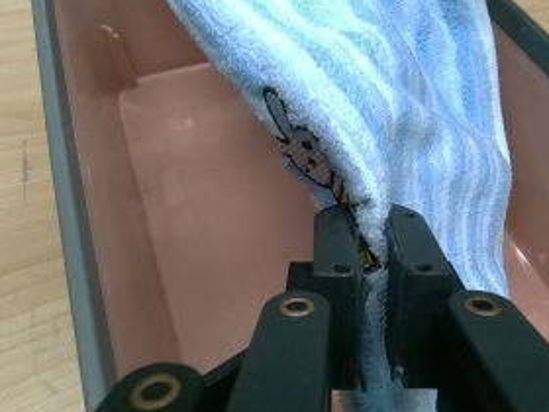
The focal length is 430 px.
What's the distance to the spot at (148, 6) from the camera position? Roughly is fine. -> approximately 249 mm
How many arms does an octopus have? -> An octopus has eight arms.
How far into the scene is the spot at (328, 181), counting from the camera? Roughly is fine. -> approximately 106 mm
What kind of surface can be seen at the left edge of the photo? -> A light wood-grain surface
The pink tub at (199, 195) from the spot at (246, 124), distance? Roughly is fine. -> approximately 56 mm
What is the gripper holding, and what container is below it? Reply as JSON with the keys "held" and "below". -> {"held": "blue striped towel", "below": "pinkish-brown bin"}
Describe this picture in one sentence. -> A black gripper is pinching a blue and white striped towel with a small embroidered rabbit-like figure, above a pinkish-brown bin with grey edges.
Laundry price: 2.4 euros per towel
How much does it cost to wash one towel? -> 2.4 euros
